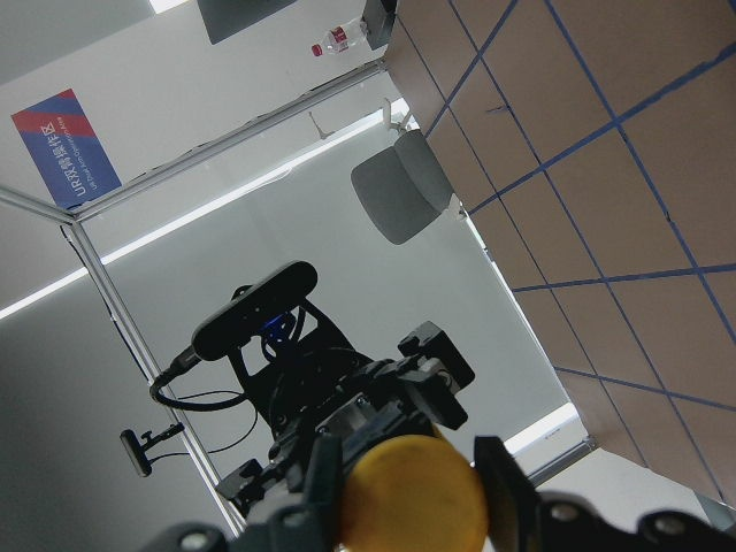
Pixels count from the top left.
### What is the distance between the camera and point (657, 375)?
The depth is 102.8cm.

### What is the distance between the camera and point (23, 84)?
The depth is 270.3cm.

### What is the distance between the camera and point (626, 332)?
The depth is 104.4cm.

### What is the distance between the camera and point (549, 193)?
The depth is 101.6cm.

